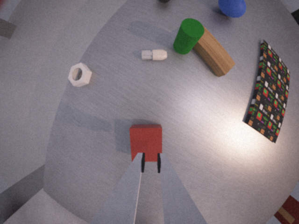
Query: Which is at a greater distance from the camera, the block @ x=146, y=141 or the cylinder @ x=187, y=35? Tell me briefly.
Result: The block is the farther one.
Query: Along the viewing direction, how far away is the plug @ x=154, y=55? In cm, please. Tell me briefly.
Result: It's roughly 15.1 cm from the lens.
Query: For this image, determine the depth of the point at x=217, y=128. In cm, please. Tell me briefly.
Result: It's about 17.2 cm away.
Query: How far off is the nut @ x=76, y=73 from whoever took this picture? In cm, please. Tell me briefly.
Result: Close to 16.0 cm.
